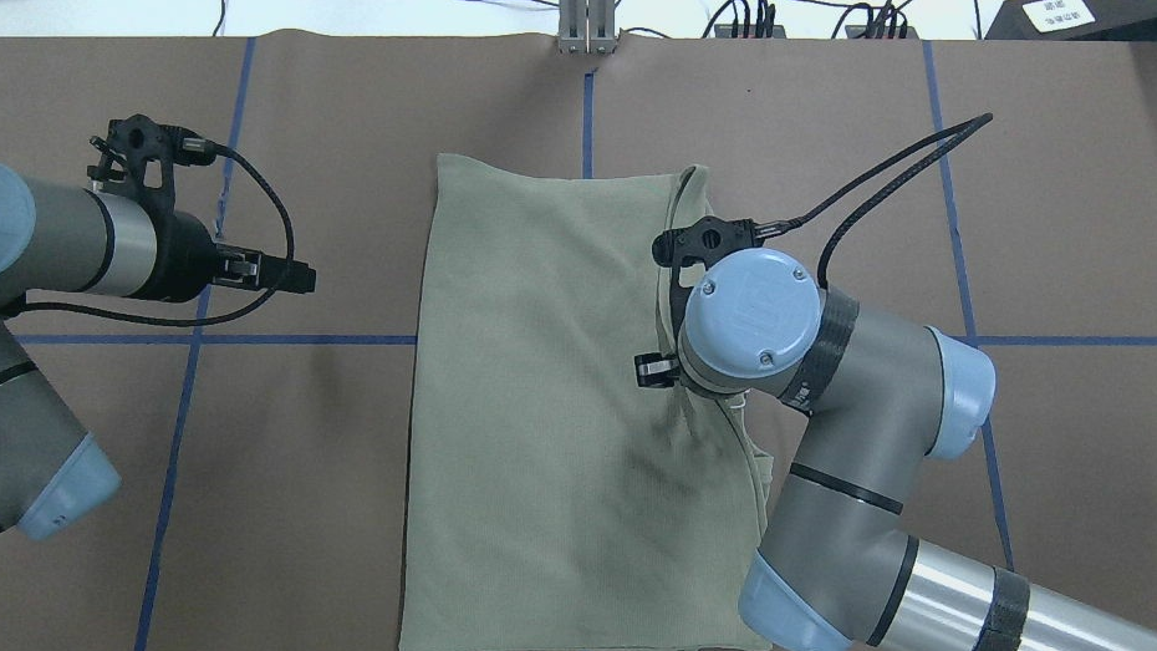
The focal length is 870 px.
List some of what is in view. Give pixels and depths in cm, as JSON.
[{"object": "aluminium frame post", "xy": [586, 25], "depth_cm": 98.6}]
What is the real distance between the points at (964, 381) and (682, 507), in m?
0.347
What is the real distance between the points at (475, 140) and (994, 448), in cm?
65.0
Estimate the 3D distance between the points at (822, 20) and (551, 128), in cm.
46.9
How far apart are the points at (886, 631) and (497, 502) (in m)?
0.415
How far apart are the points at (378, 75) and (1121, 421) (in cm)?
89.9
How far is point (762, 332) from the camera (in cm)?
51.1
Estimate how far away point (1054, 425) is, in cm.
87.0
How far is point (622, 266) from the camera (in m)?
0.923
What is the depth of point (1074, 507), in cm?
84.3
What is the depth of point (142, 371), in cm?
88.9
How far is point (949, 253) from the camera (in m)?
0.941
